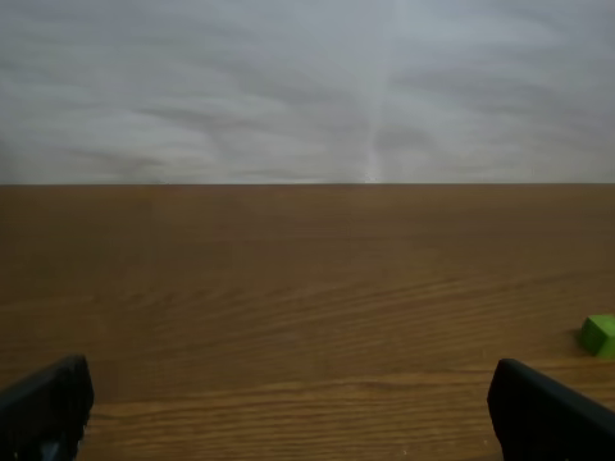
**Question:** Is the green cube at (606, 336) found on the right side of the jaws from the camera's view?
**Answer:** Yes.

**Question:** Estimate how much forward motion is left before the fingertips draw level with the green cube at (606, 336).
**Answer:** Around 22.4 centimetres.

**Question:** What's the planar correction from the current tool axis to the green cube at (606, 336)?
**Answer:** 26.4 centimetres right and 16.6 centimetres down.

